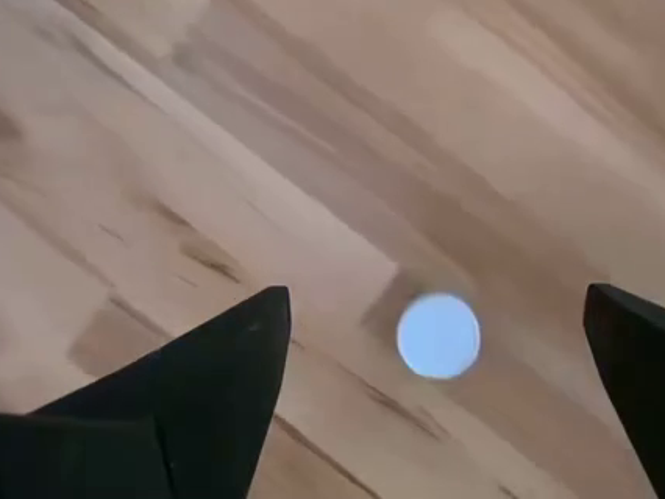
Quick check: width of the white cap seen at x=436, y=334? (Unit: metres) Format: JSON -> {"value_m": 0.027}
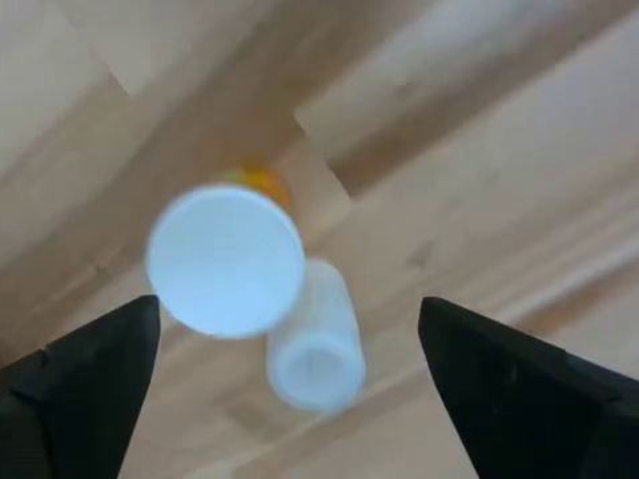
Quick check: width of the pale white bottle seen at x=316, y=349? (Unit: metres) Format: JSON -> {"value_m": 0.031}
